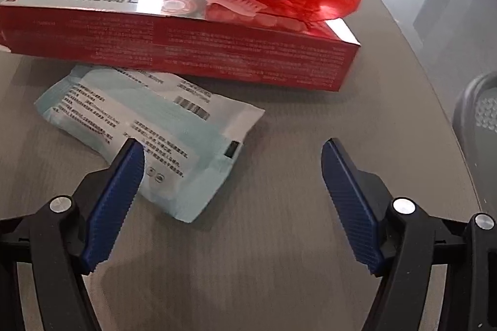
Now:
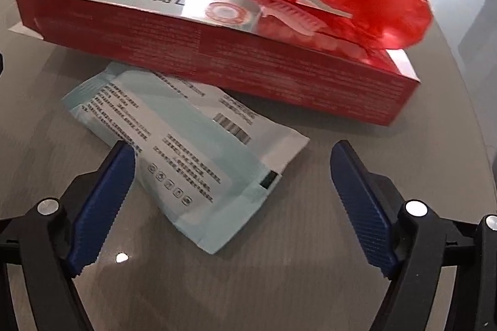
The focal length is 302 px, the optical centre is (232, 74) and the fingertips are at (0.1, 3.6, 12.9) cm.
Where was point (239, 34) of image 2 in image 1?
[187, 21]
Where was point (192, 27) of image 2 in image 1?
[145, 20]
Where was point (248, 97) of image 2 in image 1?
[204, 79]
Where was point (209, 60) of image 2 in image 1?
[163, 49]
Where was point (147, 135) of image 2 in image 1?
[116, 123]
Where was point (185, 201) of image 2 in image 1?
[158, 178]
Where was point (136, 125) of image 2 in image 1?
[105, 116]
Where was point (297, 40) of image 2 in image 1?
[240, 20]
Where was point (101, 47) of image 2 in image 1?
[65, 51]
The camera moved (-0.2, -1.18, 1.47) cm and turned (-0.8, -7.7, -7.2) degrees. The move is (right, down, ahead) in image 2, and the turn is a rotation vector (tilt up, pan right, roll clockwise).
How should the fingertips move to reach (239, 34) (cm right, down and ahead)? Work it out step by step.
In image 1: (187, 21)
Lens distortion: small
With the camera's turn undone = (187, 21) rotated by (0.8, 7.7, 7.2) degrees = (235, 15)
Disparity in y = 15 - 34 = -19 px
Pixels from centre = 15 - 74 = -59 px
Depth = (focal length · move down - pixels from centre · move ahead) / disparity = (302 · (-1.18) - (-59) · 1.47) / (-19) = (-356.36 - (-86.73)) / (-19) = -269.63 / (-19) = 14.2 cm
Right of the camera = (x - centre x) · depth / focal length = (239 - 232) · 14.2 / 302 = 0.3 cm
Down from the camera = (y - centre y) · depth / focal length = (34 - 74) · 14.2 / 302 = -1.9 cm
From the fingertips = (right, down, depth) - fingertips = (0.3, -1.9, 14.2) - (0.1, 3.6, 12.9) = (0.2, -5.5, 1.3) cm
Between the fingers? no
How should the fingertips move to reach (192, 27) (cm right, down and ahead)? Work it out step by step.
In image 1: (145, 20)
Lens distortion: small
With the camera's turn undone = (145, 20) rotated by (0.8, 7.7, 7.2) degrees = (195, 9)
Disparity in y = 9 - 27 = -18 px
Pixels from centre = 9 - 74 = -65 px
Depth = (focal length · move down - pixels from centre · move ahead) / disparity = (302 · (-1.18) - (-65) · 1.47) / (-18) = (-356.36 - (-95.55)) / (-18) = -260.81 / (-18) = 14.5 cm
Right of the camera = (x - centre x) · depth / focal length = (192 - 232) · 14.5 / 302 = -1.9 cm
Down from the camera = (y - centre y) · depth / focal length = (27 - 74) · 14.5 / 302 = -2.3 cm
From the fingertips = (right, down, depth) - fingertips = (-1.9, -2.3, 14.5) - (0.1, 3.6, 12.9) = (-2.0, -5.9, 1.6) cm
Between the fingers? no
